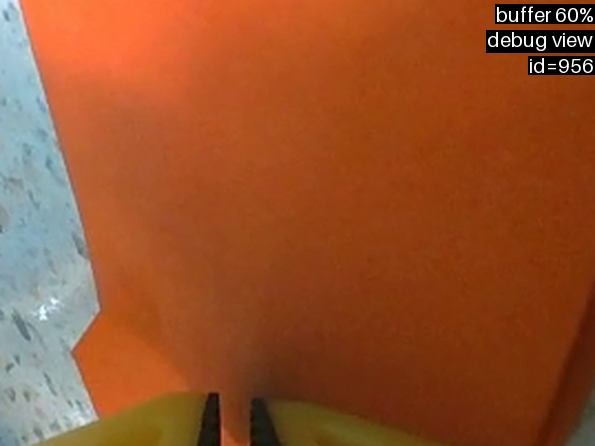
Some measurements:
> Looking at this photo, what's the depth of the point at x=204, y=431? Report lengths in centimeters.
8.3 cm
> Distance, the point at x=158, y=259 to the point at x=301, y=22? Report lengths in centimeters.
3.7 cm
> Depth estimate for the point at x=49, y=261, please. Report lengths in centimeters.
11.3 cm
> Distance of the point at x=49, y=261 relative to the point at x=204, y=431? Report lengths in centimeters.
4.1 cm
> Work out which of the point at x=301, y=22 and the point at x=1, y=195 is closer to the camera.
the point at x=301, y=22
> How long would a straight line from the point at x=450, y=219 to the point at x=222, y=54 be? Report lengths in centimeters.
2.5 cm
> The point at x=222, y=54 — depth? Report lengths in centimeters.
7.6 cm
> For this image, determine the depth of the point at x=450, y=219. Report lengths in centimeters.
6.8 cm
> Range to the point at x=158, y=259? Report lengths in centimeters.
9.5 cm
